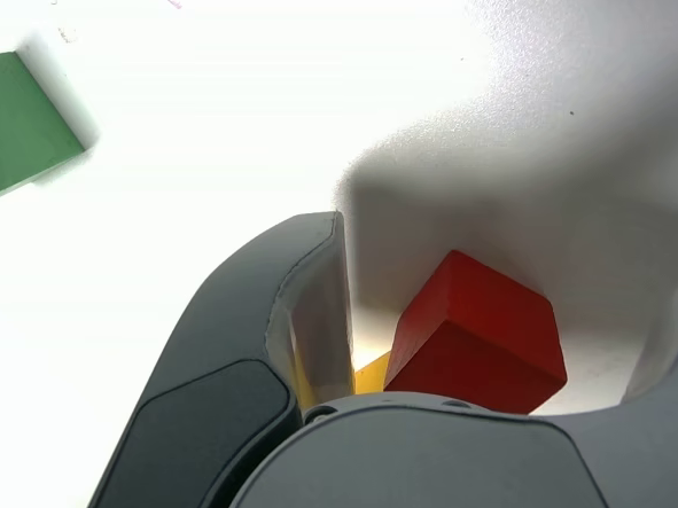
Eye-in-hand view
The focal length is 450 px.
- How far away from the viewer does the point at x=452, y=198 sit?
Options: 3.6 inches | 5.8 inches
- 5.8 inches
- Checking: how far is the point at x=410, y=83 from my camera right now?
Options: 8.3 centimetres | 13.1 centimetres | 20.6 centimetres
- 13.1 centimetres
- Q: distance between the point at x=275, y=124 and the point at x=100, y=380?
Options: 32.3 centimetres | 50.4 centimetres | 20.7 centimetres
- 20.7 centimetres
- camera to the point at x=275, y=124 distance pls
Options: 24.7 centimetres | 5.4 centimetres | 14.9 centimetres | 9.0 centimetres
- 14.9 centimetres
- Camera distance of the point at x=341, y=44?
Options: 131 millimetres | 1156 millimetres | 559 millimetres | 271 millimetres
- 131 millimetres
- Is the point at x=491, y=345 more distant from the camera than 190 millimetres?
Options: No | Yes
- No
